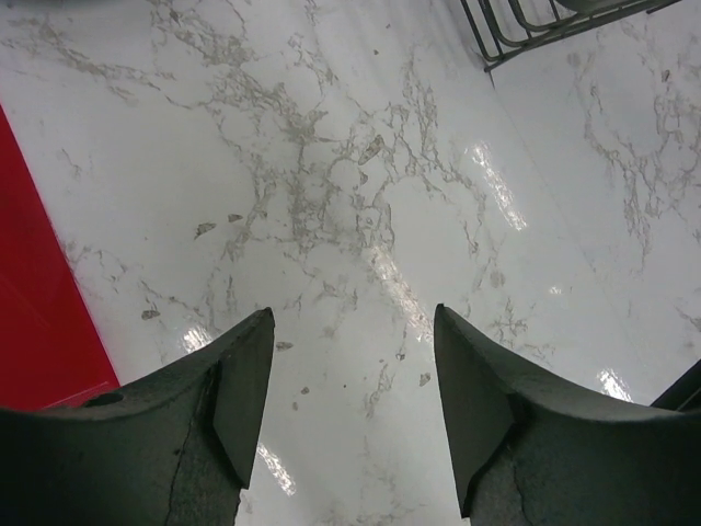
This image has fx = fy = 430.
Operator: As seen in the photo, which lies farther from the camera: the spot at (434, 400) or the spot at (469, 401)?
Robot: spot at (434, 400)
Operator: Which of these two is further from the camera: the spot at (226, 26), the spot at (507, 333)?
Robot: spot at (507, 333)
Operator: How far back from the lens is the spot at (398, 261)? [cm] Round it. Just the number.
Robot: 31
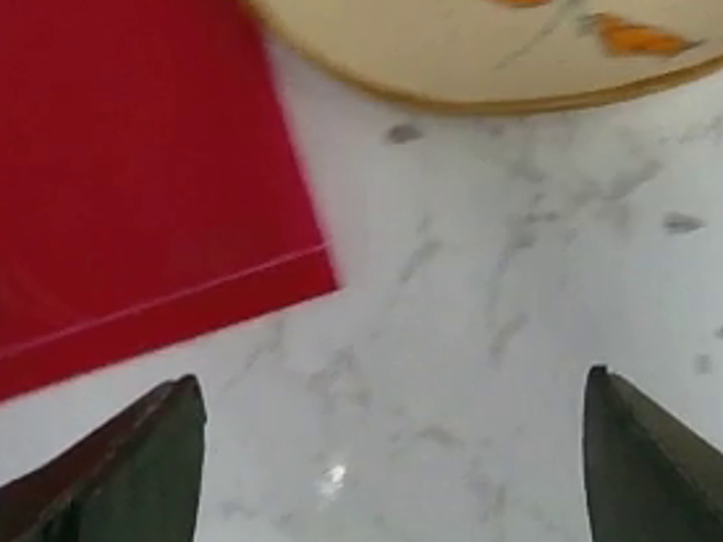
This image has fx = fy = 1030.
Operator: How far back from the lens is the spot at (244, 252)? [cm] Round it. Just the number.
Robot: 30
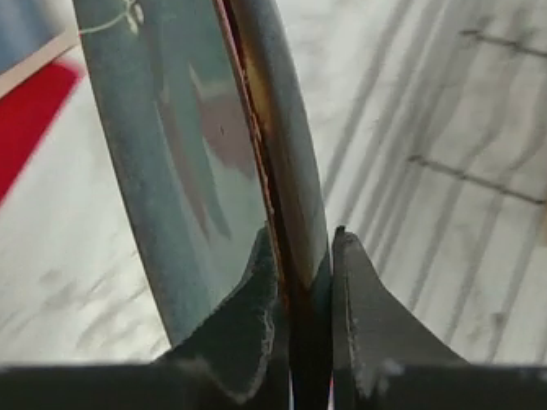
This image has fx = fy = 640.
Operator: How far back from the lens is the spot at (379, 195)? [cm] Round it. Just the number.
Robot: 49
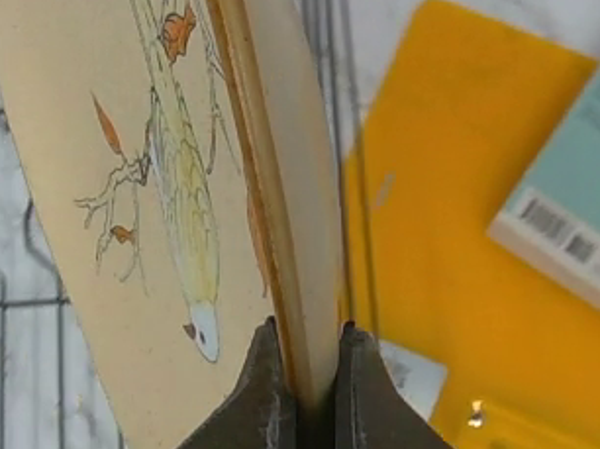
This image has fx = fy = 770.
Operator: How far back from the lens is the spot at (473, 367)? [cm] Round it. Just the number.
Robot: 40
